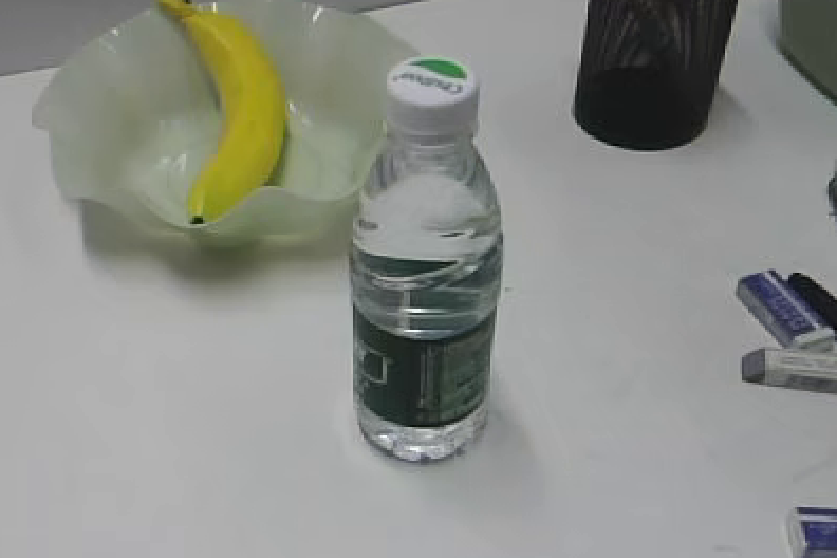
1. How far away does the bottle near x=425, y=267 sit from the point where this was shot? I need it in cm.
I'd estimate 37.3 centimeters.
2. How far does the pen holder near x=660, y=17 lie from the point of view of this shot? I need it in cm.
Around 54.9 centimeters.
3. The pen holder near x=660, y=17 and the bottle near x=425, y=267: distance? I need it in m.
0.270 meters or so.
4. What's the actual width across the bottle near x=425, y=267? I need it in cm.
The bottle near x=425, y=267: about 5.5 centimeters.
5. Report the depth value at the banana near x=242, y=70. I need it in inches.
Its depth is about 23.7 inches.
